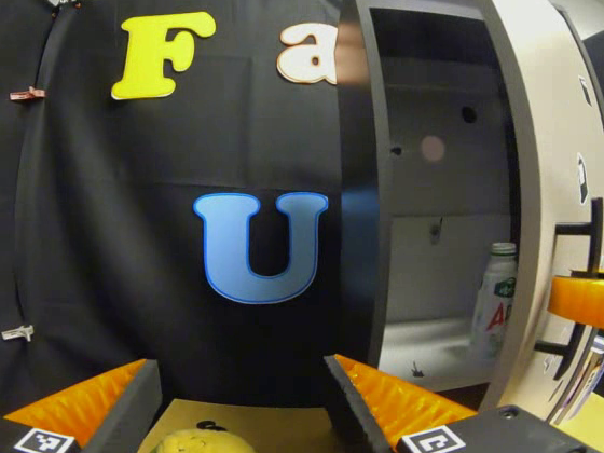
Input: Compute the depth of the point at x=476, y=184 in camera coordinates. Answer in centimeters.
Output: 67.2 cm
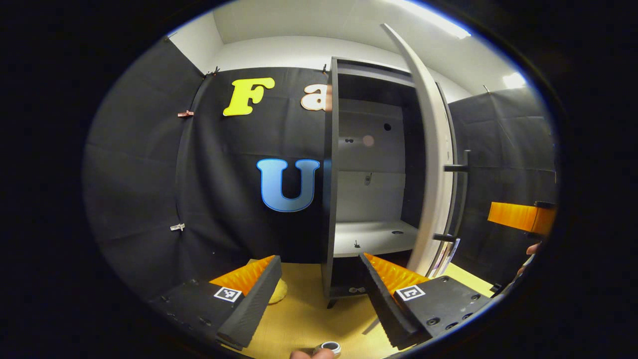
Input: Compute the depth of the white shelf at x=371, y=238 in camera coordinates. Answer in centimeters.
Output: 46.0 cm
